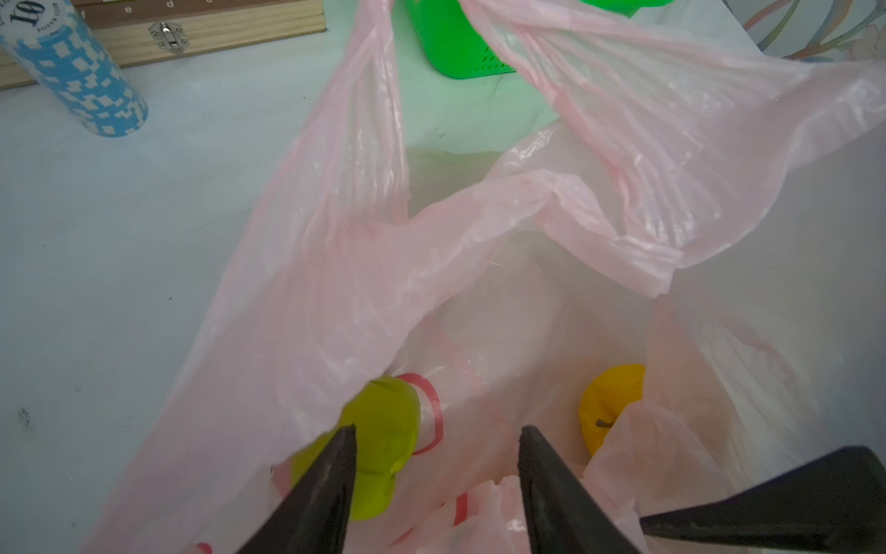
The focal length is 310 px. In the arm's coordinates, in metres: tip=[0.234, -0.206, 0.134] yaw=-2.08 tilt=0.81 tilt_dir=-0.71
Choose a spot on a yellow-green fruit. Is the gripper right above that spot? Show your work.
Yellow-green fruit: at (383, 421)
Where the gripper would land: (407, 422)
Offset right in the picture ≈ -0.012 m
Offset up in the picture ≈ 0.000 m
Picture right, in the arm's axes = (cos(yaw), sin(yaw)) = (cos(-2.08), sin(-2.08)) = (-0.487, -0.873)
Picture up, in the arm's axes = (-sin(yaw), cos(yaw)) = (0.873, -0.487)
Move = offset right × picture right + offset up × picture up = -0.012 × (-0.487, -0.873) + 0.000 × (0.873, -0.487) = (0.006, 0.010) m
New position = tip + move = (0.234, -0.206) + (0.006, 0.010) = (0.240, -0.196) m
Distance to move = √(0.006² + 0.010²) = 0.012 m
Lined up (within 0.02 m)? 0.012 < 0.02, so yes
